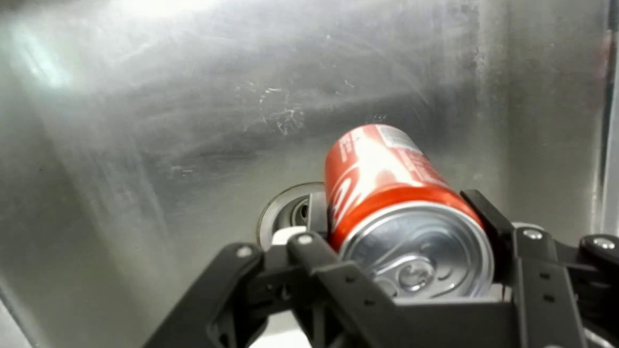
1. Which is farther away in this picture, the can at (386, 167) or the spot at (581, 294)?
the can at (386, 167)
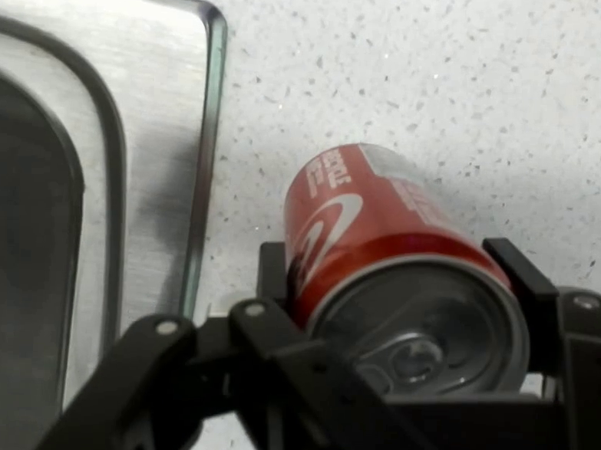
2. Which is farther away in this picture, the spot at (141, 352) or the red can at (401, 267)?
the red can at (401, 267)
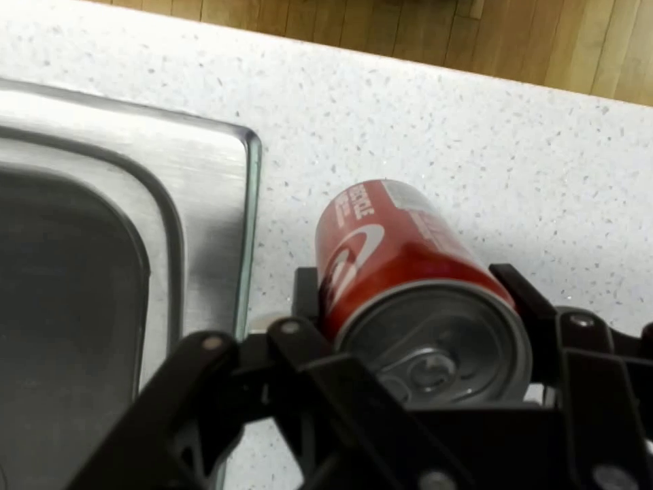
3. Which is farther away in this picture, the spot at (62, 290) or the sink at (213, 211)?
the spot at (62, 290)
